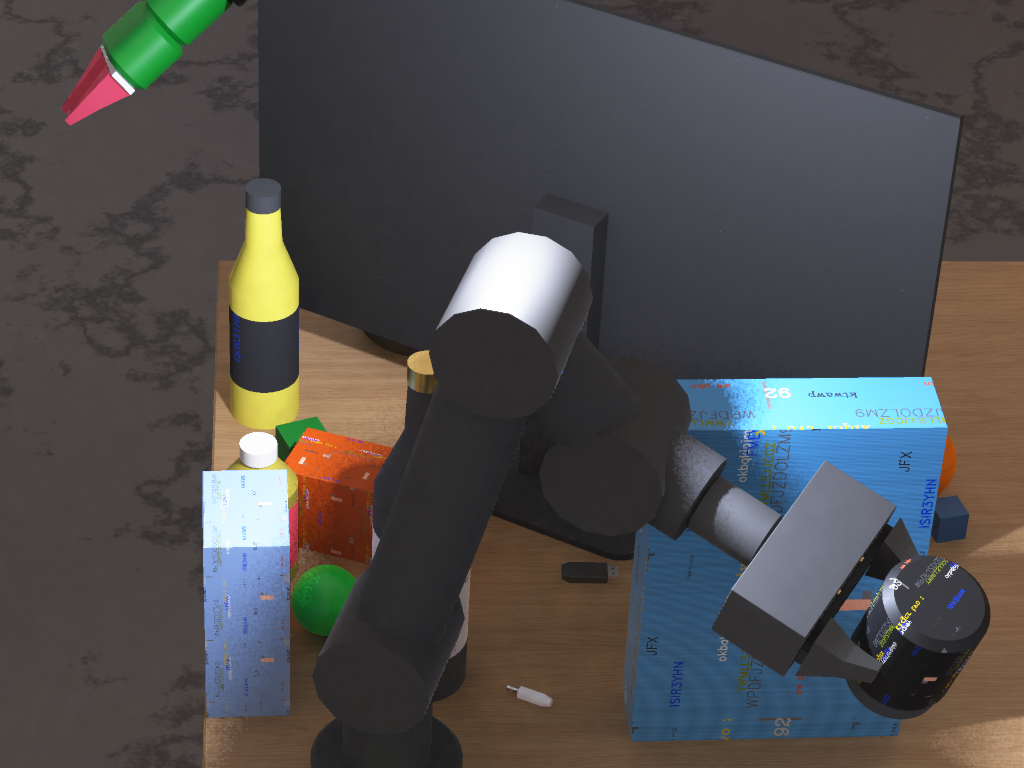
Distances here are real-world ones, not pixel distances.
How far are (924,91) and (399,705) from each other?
307.0cm

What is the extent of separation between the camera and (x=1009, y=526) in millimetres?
2527

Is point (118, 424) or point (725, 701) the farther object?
point (118, 424)

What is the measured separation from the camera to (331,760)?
220.9cm

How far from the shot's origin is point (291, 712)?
90.57 inches

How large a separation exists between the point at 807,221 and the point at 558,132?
8.61 inches

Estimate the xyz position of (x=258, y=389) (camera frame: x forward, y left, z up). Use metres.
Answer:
(2.567, 0.220, -0.005)

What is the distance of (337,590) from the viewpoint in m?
2.342

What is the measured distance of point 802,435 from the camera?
2.125 meters

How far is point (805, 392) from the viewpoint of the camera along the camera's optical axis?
2.156 m

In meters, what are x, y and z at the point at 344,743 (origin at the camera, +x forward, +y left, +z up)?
(2.199, 0.124, -0.267)

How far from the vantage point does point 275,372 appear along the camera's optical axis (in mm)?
2558

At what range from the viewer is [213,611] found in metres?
2.228

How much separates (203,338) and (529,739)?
212.4 cm

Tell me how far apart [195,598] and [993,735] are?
1.736 metres

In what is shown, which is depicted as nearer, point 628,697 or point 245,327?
point 628,697

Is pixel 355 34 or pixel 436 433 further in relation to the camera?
pixel 355 34
